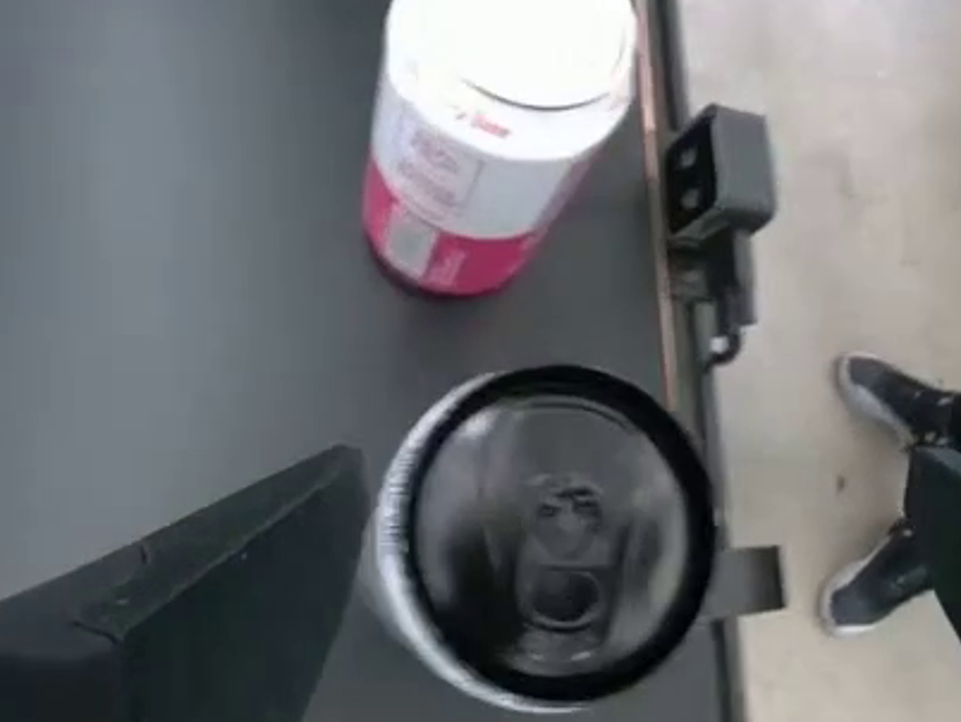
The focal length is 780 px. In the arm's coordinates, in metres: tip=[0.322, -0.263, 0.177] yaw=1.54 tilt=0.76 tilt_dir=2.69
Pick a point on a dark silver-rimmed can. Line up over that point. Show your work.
Dark silver-rimmed can: at (543, 531)
Going straight down, the gripper lands at: (619, 497)
Error right in the picture ~ -0.012 m
Error up in the picture ~ -0.006 m
Picture right, in the arm's axes = (cos(yaw), sin(yaw)) = (cos(1.54), sin(1.54)) = (0.031, 1.000)
Picture up, in the arm's axes = (-sin(yaw), cos(yaw)) = (-1.000, 0.031)
Move = error right * picture right + error up * picture up = -0.012 * (0.031, 1.000) + (-0.006) * (-1.000, 0.031) = (0.006, -0.012) m
New position = tip + move = (0.322, -0.263) + (0.006, -0.012) = (0.328, -0.275) m
Distance to move = sqrt(0.006**2 + (-0.012)**2) = 0.013 m
Lined up to begin with (within 0.02 m)? 0.013 < 0.02, so yes
